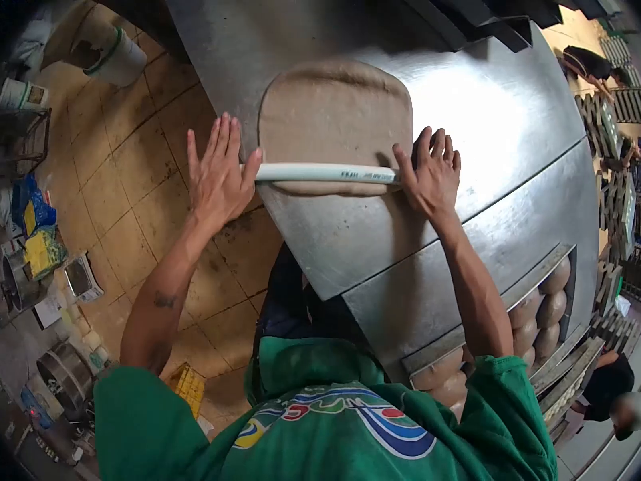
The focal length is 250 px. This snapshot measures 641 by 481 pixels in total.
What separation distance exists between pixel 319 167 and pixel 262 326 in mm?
419

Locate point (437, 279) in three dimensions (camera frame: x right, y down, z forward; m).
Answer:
(0.223, 0.073, 0.430)

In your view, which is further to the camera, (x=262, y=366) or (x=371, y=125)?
(x=262, y=366)

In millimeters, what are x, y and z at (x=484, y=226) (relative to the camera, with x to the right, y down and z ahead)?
(330, -31, 418)

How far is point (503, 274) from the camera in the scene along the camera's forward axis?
0.440 m

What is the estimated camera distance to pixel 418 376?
1.445 ft

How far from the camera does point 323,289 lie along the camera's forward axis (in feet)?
1.344

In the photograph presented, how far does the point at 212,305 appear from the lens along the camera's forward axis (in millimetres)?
1268

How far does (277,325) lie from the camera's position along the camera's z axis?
583mm

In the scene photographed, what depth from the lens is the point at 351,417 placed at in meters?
0.210

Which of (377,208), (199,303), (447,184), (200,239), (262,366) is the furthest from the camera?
(199,303)

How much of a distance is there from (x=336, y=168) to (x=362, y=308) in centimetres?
24.7

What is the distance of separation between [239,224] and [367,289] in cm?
94.8

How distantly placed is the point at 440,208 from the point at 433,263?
0.440 feet

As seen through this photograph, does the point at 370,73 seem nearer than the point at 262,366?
Yes

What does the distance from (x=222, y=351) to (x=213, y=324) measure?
0.642 feet

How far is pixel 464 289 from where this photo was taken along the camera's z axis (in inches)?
11.94

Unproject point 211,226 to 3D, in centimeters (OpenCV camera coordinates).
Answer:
(-14.3, -2.0, 30.3)

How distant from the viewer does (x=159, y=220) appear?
1.144 meters

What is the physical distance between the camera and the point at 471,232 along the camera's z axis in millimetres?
415

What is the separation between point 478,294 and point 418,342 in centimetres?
22.2

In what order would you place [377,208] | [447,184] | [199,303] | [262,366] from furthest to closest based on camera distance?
1. [199,303]
2. [262,366]
3. [377,208]
4. [447,184]
